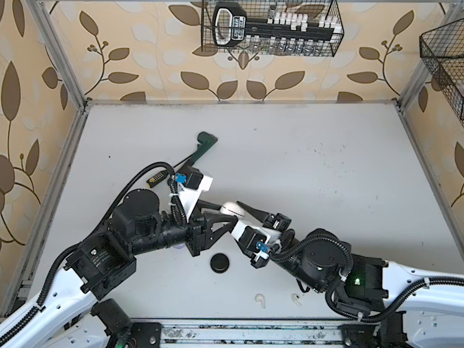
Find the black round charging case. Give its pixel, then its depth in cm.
(223, 266), 85.2 cm
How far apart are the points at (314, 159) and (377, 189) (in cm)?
20.1
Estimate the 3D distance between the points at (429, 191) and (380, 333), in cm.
46.1
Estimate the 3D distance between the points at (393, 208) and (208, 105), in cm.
67.8
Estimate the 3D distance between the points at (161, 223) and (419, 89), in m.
1.04
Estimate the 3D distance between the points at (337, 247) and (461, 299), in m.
0.20
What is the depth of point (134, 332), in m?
0.76
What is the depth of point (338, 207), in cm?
96.6
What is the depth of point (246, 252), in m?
0.59
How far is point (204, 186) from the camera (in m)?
0.58
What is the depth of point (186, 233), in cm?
59.2
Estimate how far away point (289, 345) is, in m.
0.76
